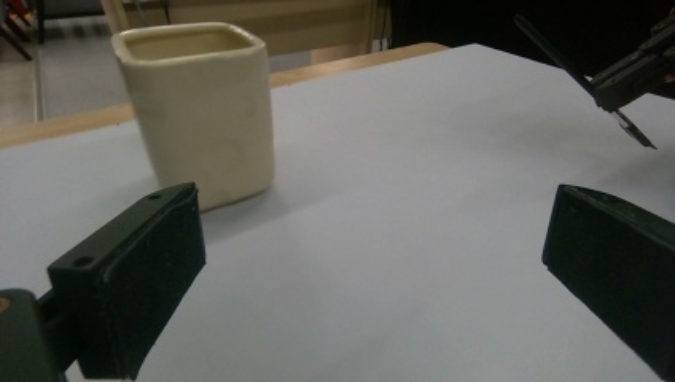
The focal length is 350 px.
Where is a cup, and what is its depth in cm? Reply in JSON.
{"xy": [199, 112], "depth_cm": 20.0}
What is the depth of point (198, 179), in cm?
22.4
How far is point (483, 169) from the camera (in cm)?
31.2
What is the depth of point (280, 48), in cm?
168.4
